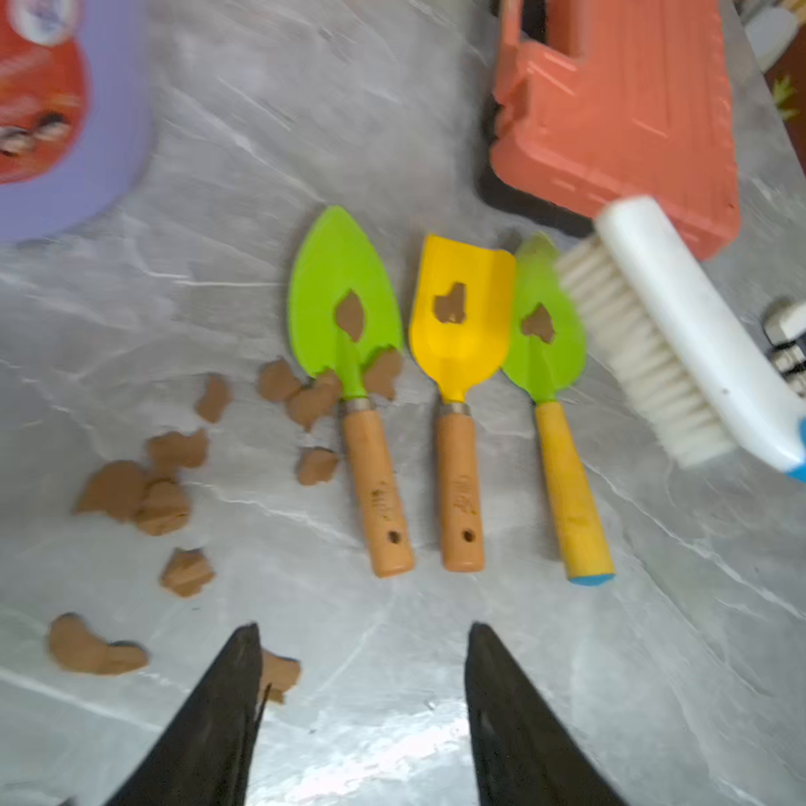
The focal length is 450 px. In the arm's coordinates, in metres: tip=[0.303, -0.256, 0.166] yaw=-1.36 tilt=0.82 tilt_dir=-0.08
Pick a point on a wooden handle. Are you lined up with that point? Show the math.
Wooden handle: at (375, 487)
Spot straight below the gripper: (276, 595)
Offset right in the image ≈ 0.043 m
Offset up in the image ≈ 0.049 m
Image right, in the arm's axes = (cos(yaw), sin(yaw)) = (cos(-1.36), sin(-1.36)) = (0.209, -0.978)
Image up, in the arm's axes = (-sin(yaw), cos(yaw)) = (0.978, 0.209)
Move = offset right × image right + offset up × image up = 0.043 × (0.209, -0.978) + 0.049 × (0.978, 0.209) = (0.057, -0.032) m
Target = tip + move = (0.303, -0.256) + (0.057, -0.032) = (0.360, -0.288) m
Distance to move = √(0.057² + (-0.032)²) = 0.065 m
Lined up (within 0.02 m)? 0.065 ≥ 0.02, so no
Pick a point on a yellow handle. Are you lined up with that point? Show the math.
Yellow handle: at (570, 491)
Spot straight below the gripper: (276, 595)
Offset right in the image ≈ 0.164 m
Offset up in the image ≈ 0.052 m
Image right, in the arm's axes = (cos(yaw), sin(yaw)) = (cos(-1.36), sin(-1.36)) = (0.209, -0.978)
Image up, in the arm's axes = (-sin(yaw), cos(yaw)) = (0.978, 0.209)
Move = offset right × image right + offset up × image up = 0.164 × (0.209, -0.978) + 0.052 × (0.978, 0.209) = (0.085, -0.150) m
Target = tip + move = (0.303, -0.256) + (0.085, -0.150) = (0.388, -0.406) m
Distance to move = √(0.085² + (-0.150)²) = 0.172 m
Lined up (within 0.02 m)? 0.172 ≥ 0.02, so no
